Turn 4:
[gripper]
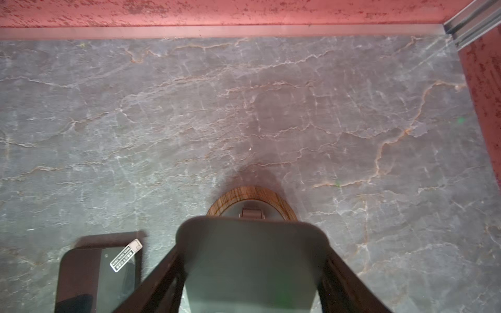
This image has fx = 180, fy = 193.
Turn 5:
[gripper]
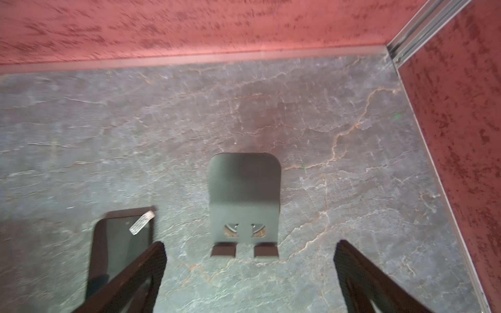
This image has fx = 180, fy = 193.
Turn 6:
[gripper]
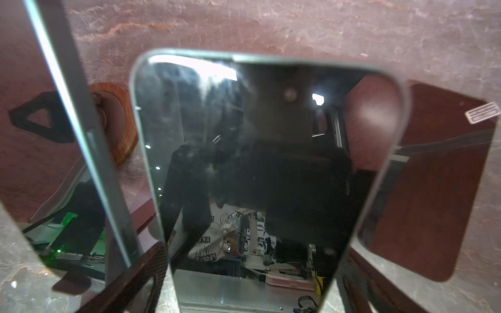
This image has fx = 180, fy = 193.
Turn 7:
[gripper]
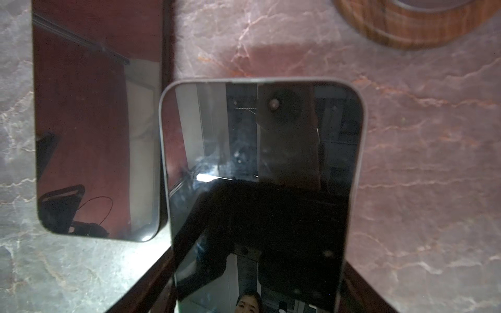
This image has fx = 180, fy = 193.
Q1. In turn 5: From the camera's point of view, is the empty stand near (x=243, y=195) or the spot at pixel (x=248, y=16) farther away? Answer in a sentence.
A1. Looking at the spot at pixel (x=248, y=16) and the empty stand near (x=243, y=195), the one further back is the spot at pixel (x=248, y=16).

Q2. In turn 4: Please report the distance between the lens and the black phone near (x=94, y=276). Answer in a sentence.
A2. The distance between the lens and the black phone near (x=94, y=276) is 0.165 m.

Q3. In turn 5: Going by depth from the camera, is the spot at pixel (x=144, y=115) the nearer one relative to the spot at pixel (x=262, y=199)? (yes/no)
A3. no

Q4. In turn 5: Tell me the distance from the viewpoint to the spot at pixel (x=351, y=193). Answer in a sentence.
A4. The spot at pixel (x=351, y=193) is at a depth of 0.252 m.

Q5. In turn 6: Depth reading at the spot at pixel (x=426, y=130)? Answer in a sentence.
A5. The spot at pixel (x=426, y=130) sits 0.153 m from the camera.

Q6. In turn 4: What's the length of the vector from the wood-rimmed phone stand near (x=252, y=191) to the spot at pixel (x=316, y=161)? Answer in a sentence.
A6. The real-world distance between the wood-rimmed phone stand near (x=252, y=191) and the spot at pixel (x=316, y=161) is approximately 0.089 m.

